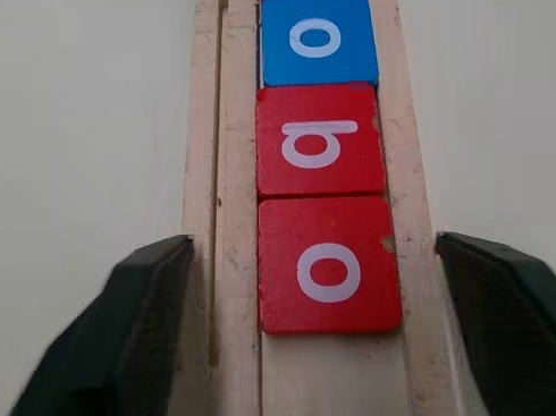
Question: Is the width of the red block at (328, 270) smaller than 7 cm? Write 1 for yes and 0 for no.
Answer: 1

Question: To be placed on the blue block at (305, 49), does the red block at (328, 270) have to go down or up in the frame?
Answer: up

